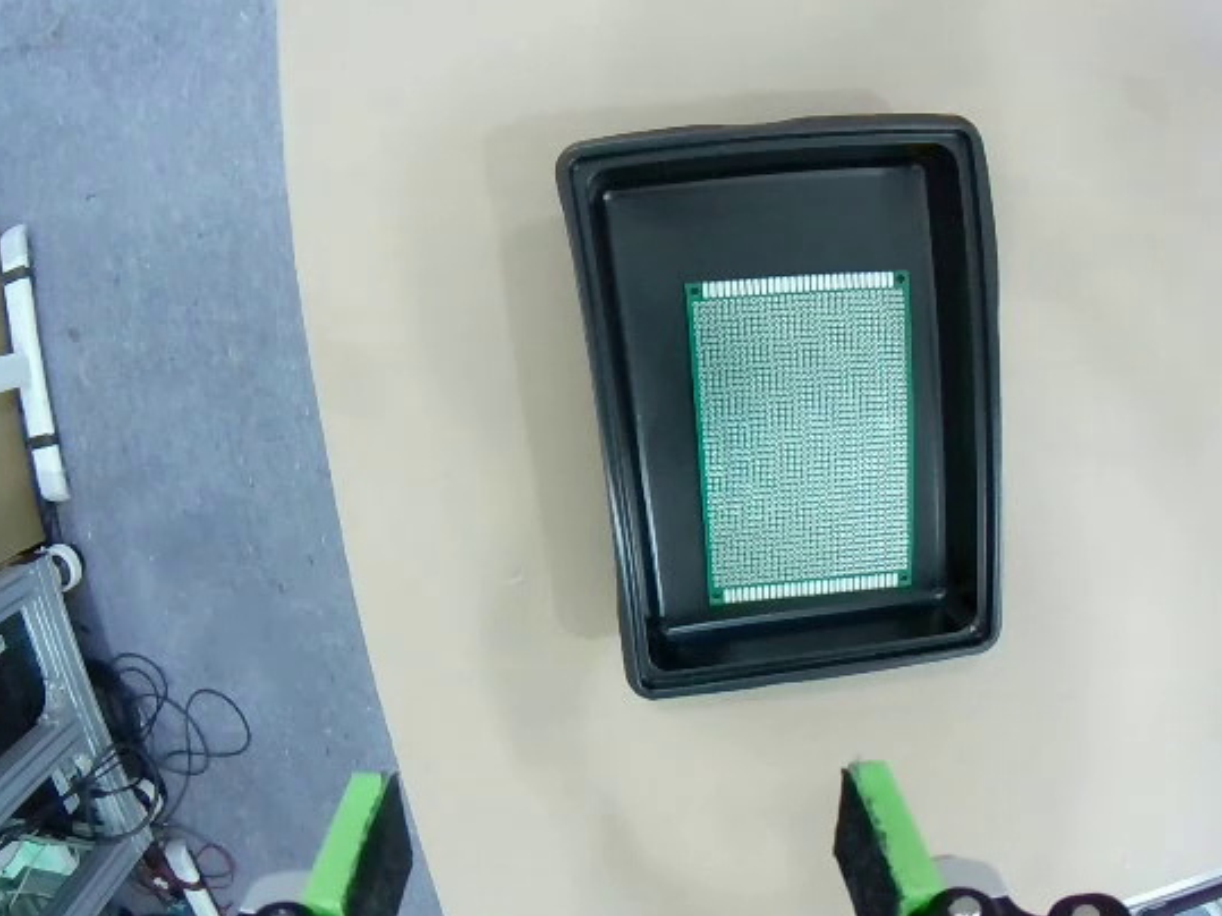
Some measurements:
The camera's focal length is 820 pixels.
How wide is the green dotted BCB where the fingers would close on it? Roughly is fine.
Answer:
Maybe 0.08 m.
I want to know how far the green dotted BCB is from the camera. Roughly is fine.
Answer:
0.29 m from the camera.
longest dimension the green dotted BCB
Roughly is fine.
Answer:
close to 0.12 m
